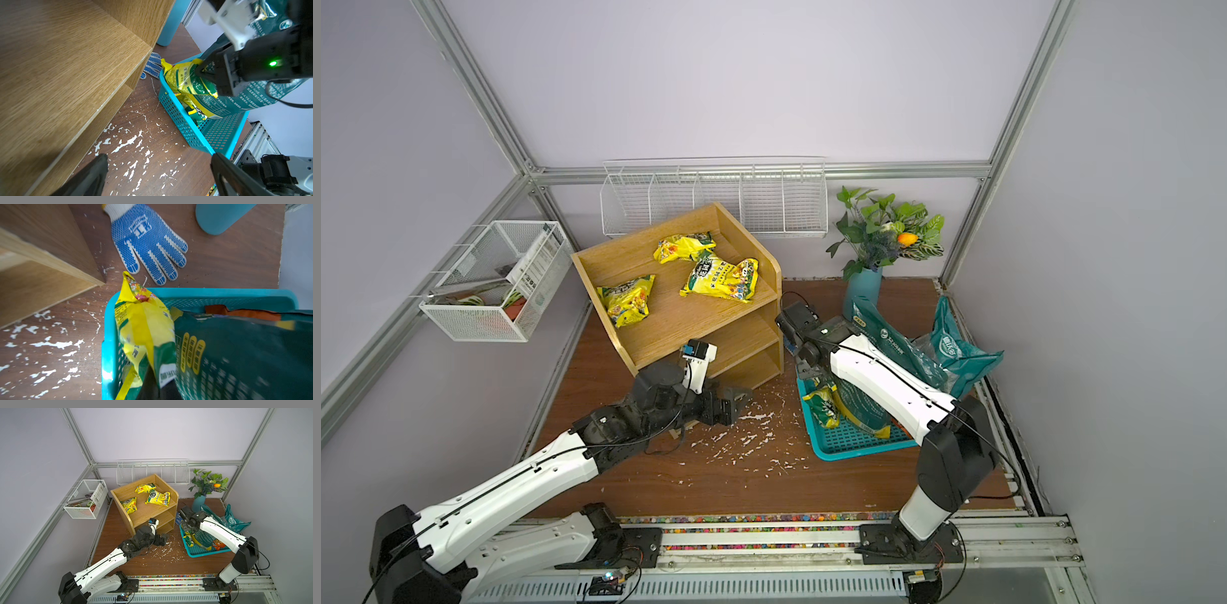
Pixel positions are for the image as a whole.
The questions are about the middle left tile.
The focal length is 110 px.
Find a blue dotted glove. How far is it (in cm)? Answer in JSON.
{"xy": [148, 243], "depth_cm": 25.0}
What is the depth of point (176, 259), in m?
0.260
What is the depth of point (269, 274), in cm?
33.8
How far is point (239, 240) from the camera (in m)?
0.311
